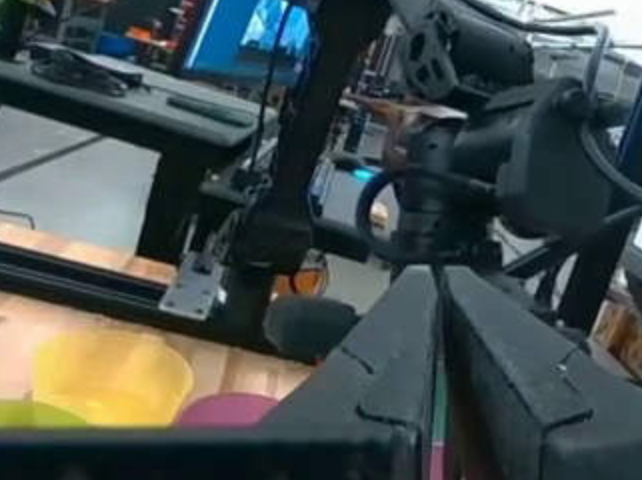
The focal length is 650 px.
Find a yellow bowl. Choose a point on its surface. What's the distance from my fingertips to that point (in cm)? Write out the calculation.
Where the fingertips would meet: at (439, 293), depth: about 11.0 cm
Yellow bowl: at (115, 375), depth: about 56.6 cm
Forward = object depth - fingertip depth = 56.6 - 11.0 = 45.6 cm
Right of the fingertips: about -24.3 cm
Down from the fingertips: about 15.2 cm
Total distance = sqrt(forward^2 + right^2 + down^2) = sqrt(45.6^2 + (-24.3)^2 + 15.2^2) = 53.9 cm
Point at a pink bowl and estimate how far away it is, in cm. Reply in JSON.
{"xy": [221, 411], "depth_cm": 50.2}
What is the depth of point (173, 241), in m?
1.085
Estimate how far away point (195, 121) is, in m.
1.116
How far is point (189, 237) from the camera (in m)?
1.087
